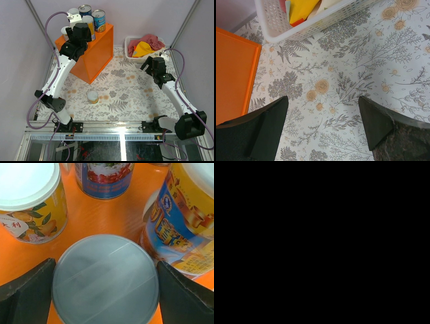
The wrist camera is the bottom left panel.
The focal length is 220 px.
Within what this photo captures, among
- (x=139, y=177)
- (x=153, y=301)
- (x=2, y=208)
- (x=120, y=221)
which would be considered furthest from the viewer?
(x=139, y=177)

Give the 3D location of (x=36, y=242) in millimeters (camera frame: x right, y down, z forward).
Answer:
(-70, -1, 216)

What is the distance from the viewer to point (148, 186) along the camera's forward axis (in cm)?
25.5

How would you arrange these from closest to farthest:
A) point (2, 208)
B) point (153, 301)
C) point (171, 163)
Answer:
point (171, 163), point (153, 301), point (2, 208)

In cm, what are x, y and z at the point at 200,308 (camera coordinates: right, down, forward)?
(3.0, 2.1, 7.0)

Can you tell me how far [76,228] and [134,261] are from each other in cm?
10.7

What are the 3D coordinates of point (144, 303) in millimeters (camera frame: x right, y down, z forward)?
(22, 35, 129)

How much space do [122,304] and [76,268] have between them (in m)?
0.036

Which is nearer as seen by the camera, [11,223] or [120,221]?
[11,223]

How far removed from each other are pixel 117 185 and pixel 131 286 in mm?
127

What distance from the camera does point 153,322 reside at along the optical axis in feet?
0.634

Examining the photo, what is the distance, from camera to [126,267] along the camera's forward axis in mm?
137

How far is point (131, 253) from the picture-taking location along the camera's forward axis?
0.461 feet

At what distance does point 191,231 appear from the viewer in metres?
0.114

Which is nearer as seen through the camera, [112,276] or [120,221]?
[112,276]

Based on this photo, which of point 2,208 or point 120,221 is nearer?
point 2,208

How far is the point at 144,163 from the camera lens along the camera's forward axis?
271 mm

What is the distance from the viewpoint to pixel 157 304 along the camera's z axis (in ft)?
0.427

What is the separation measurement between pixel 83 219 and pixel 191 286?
0.160m

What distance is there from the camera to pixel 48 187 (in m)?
0.163

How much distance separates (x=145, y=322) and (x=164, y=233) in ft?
0.177

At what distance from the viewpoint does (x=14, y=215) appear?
168mm
